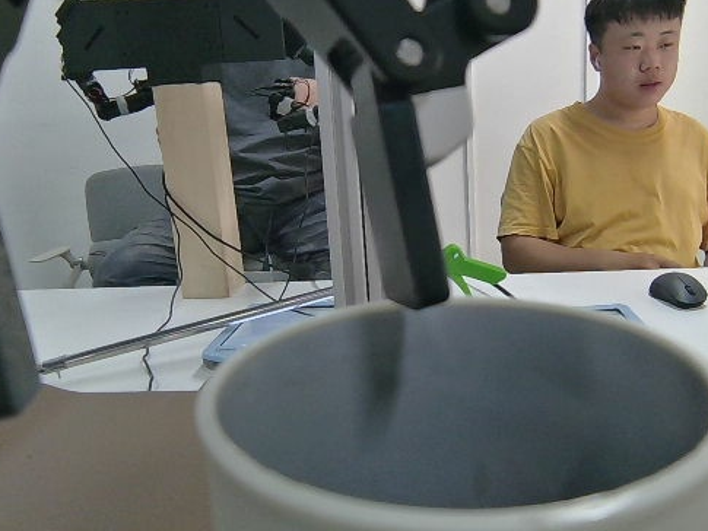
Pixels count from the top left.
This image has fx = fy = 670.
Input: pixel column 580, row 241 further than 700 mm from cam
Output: yep
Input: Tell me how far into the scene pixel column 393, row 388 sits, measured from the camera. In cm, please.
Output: 15 cm
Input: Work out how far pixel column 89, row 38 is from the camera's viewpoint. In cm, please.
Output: 121 cm
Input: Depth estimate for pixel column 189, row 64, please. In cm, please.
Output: 119 cm
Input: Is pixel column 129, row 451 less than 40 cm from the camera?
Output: nope
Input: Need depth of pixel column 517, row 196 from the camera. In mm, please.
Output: 1588 mm
